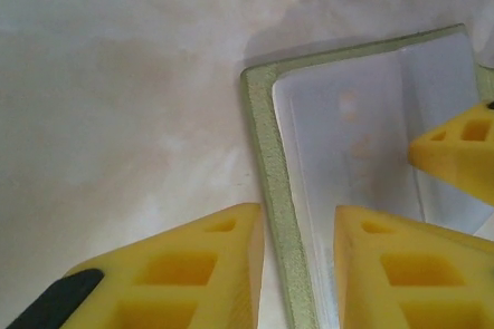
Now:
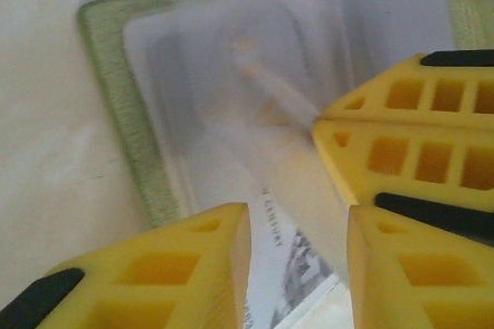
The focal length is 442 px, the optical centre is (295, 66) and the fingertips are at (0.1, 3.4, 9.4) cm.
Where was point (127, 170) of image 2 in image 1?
[259, 181]
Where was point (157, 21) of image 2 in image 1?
[290, 82]
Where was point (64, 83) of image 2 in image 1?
[229, 119]
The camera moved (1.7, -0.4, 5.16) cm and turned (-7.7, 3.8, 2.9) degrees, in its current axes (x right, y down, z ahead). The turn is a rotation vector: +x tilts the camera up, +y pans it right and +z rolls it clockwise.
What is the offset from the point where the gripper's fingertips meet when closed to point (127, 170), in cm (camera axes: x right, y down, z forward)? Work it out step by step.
Same point in image 1: (259, 181)
Lens distortion: small
Without the rotation = (259, 181) rotated by (7.7, -3.8, -2.9) degrees = (235, 122)
Disparity in x = 235 - 127 = 108 px
Pixels from centre = 235 - 295 = -60 px
Depth = (focal length * move right - pixels from centre * move ahead) / disparity = (442 * 1.7 - (-60) * 5.16) / 108 = (751.4 - (-309.6)) / 108 = 1061 / 108 = 9.8 cm
Right of the camera = (x - centre x) * depth / focal length = (127 - 295) * 9.8 / 442 = -3.7 cm
Down from the camera = (y - centre y) * depth / focal length = (170 - 66) * 9.8 / 442 = 2.3 cm
Offset = (right, down, depth) - fingertips = (-3.7, 2.3, 9.8) - (0.1, 3.4, 9.4) = (-3.8, -1.1, 0.4) cm
Would closing now pinch that exact spot? maybe
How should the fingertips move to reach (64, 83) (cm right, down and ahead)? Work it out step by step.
Same point in image 1: (229, 119)
Lens distortion: small
Without the rotation = (229, 119) rotated by (7.7, -3.8, -2.9) degrees = (201, 64)
Disparity in x = 201 - 64 = 137 px
Pixels from centre = 201 - 295 = -94 px
Depth = (focal length * move right - pixels from centre * move ahead) / disparity = (442 * 1.7 - (-94) * 5.16) / 137 = (751.4 - (-485.04)) / 137 = 1236.44 / 137 = 9.0 cm
Right of the camera = (x - centre x) * depth / focal length = (64 - 295) * 9.0 / 442 = -4.7 cm
Down from the camera = (y - centre y) * depth / focal length = (83 - 66) * 9.0 / 442 = 0.3 cm
Offset = (right, down, depth) - fingertips = (-4.7, 0.3, 9.0) - (0.1, 3.4, 9.4) = (-4.8, -3.1, -0.4) cm
Would closing now pinch that exact spot? no
